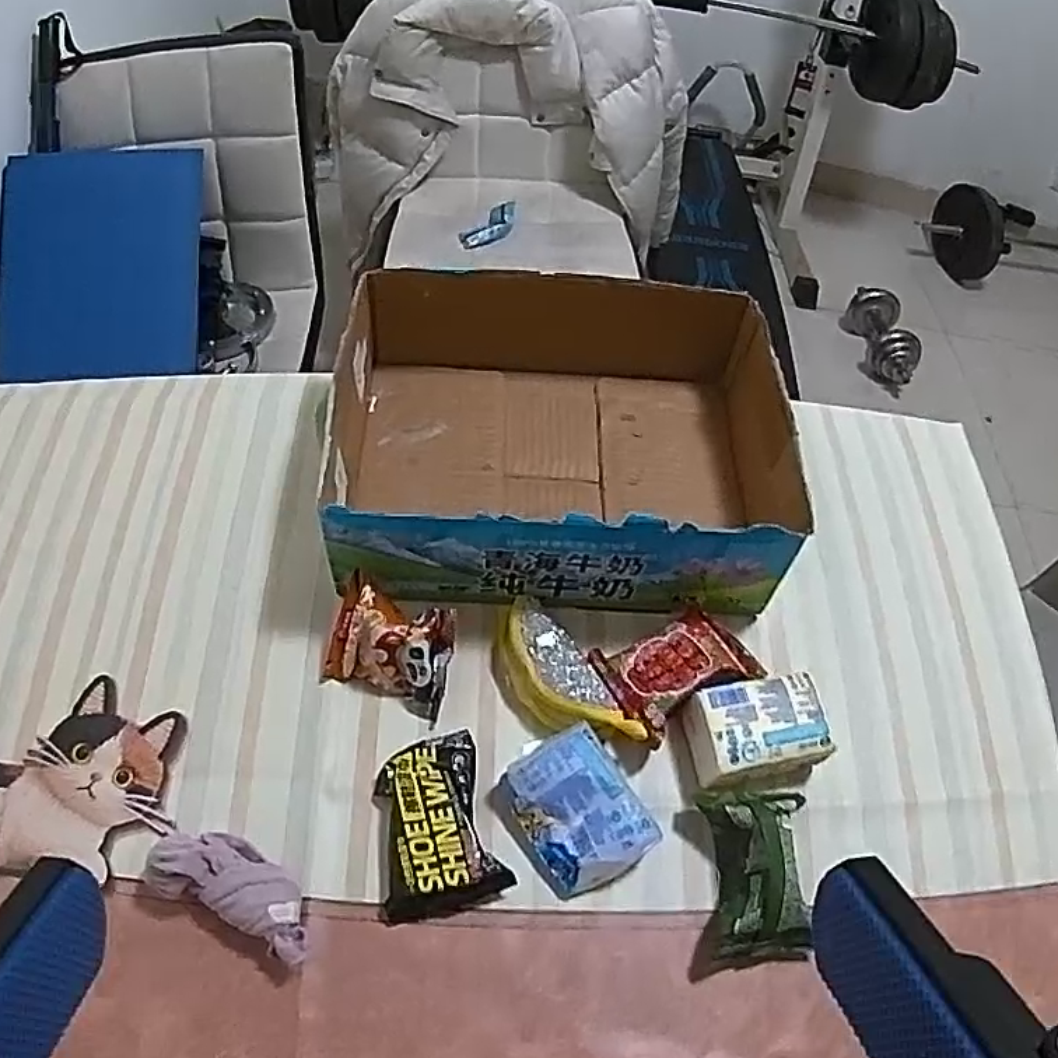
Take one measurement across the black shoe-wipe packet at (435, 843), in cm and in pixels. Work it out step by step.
True size ≈ 10.6 cm
Endpoints: (406, 748), (455, 910)
Size in pixels = √((455 − 406)² + (910 − 748)²) = 169 px
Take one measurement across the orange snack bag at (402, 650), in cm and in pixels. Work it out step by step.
True size ≈ 8.3 cm
Endpoints: (331, 624), (447, 667)
Size in pixels = √((447 − 331)² + (667 − 624)²) = 124 px
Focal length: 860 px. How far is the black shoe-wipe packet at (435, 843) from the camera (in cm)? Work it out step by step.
Depth = focal length × true size / size in pixels = 860 × 10.6 / 169 = 53.9 cm
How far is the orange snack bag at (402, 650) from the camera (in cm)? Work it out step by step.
Depth = focal length × true size / size in pixels = 860 × 8.3 / 124 = 57.6 cm
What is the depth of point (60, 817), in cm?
51.0
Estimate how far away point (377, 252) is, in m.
1.299
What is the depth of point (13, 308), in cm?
95.4
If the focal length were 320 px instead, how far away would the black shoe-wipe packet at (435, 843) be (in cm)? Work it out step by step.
Depth = focal length × true size / size in pixels = 320 × 10.6 / 169 = 20.1 cm
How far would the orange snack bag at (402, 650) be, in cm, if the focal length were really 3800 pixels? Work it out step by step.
Depth = focal length × true size / size in pixels = 3800 × 8.3 / 124 = 254.4 cm
